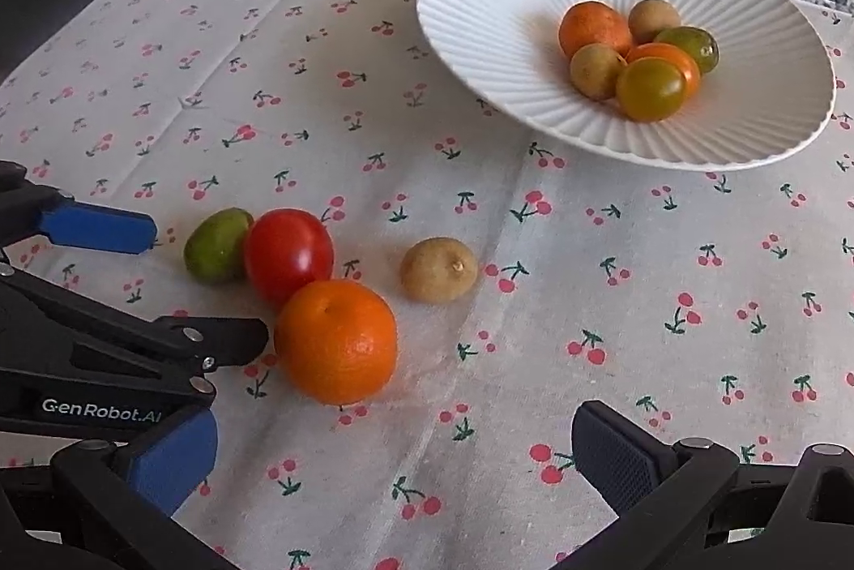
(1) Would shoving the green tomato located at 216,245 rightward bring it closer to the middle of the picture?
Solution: yes
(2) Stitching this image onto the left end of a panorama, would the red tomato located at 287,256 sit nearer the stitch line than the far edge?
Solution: no
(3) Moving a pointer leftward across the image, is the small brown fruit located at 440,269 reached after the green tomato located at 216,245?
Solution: no
